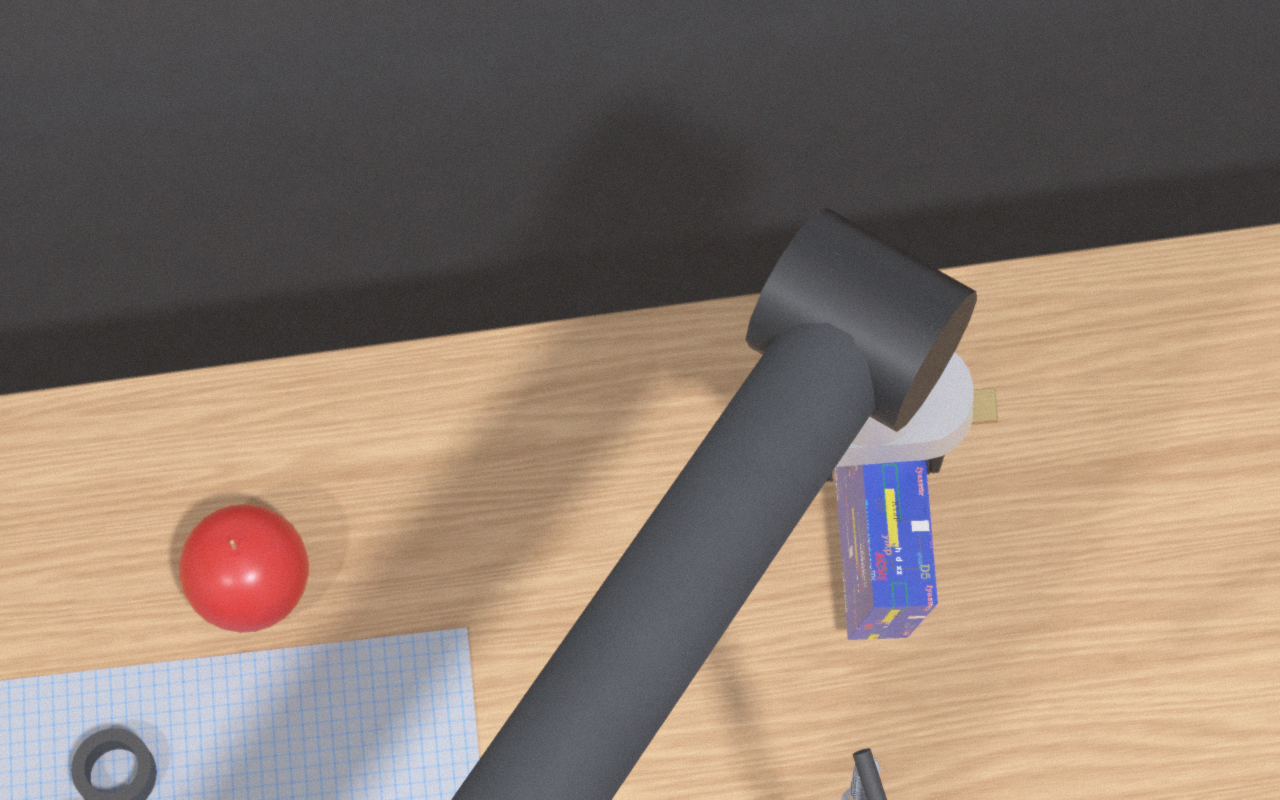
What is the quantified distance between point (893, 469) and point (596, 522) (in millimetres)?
226

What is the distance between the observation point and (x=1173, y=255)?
1769 mm

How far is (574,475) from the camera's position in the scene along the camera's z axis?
67.66 inches

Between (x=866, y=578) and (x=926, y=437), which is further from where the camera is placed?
(x=866, y=578)

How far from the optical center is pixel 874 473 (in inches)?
61.54

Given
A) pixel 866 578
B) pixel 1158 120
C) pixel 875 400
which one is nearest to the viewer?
pixel 875 400

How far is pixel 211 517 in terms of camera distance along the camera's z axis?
164.7 cm

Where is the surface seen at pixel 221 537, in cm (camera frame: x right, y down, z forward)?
(-24.9, 8.2, 163.2)

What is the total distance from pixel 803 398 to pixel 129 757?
592mm

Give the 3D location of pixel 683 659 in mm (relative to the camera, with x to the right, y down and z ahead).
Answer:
(19, 115, 1209)

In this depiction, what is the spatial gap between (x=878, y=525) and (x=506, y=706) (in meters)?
0.267

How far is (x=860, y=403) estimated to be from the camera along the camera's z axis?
1.270 m

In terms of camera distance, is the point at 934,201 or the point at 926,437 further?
the point at 934,201

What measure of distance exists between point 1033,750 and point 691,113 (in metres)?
0.573

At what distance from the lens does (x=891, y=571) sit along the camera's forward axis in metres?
1.548

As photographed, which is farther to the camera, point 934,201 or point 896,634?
point 934,201

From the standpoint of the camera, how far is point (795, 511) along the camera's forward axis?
125.0cm

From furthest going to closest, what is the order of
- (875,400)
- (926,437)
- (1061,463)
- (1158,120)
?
(1158,120)
(1061,463)
(926,437)
(875,400)

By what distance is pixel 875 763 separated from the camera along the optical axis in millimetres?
1236

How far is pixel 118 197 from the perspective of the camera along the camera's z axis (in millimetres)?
1978

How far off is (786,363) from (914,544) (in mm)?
316

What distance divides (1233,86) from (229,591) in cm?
88.7

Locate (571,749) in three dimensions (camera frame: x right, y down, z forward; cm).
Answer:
(-2.9, 15.0, 117.7)
